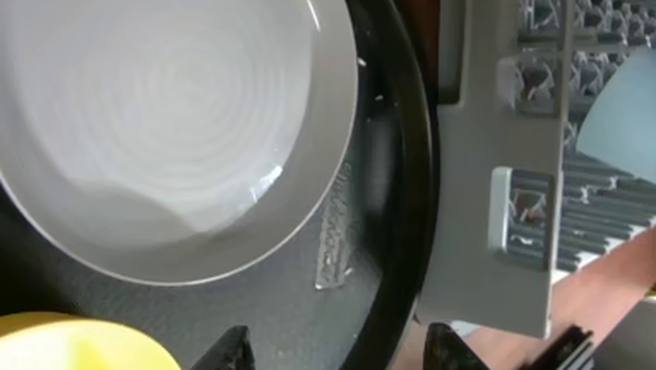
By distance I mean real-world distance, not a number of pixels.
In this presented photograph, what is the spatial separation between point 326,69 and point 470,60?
117 millimetres

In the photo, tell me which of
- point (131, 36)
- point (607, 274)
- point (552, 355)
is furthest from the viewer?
point (607, 274)

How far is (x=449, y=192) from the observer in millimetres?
408

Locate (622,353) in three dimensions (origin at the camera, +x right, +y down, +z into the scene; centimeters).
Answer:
(136.0, 77.8, 255.2)

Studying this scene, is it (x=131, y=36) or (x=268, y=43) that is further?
(x=268, y=43)

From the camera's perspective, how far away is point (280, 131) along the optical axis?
0.31 m

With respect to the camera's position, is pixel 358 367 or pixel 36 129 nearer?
pixel 36 129

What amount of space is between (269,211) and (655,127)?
232 mm

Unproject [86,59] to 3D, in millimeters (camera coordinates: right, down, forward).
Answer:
(-101, -53, 233)

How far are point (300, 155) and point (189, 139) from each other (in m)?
0.07

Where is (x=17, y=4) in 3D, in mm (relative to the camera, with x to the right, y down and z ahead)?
(-117, -68, 209)

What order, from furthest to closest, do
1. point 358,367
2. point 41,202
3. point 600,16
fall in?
1. point 600,16
2. point 358,367
3. point 41,202

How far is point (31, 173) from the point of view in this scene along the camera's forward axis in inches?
8.72

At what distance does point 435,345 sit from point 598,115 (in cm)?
29.9

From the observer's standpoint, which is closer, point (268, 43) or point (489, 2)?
point (268, 43)

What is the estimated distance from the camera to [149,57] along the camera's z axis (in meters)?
0.25

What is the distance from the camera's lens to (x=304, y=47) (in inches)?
12.05

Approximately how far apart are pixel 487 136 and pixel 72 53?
0.26 m

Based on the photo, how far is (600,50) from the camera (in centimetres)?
51.4

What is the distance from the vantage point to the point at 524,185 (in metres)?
0.37

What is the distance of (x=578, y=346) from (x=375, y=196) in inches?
15.27

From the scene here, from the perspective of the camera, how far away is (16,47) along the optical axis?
0.21 meters

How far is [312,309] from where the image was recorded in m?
0.35
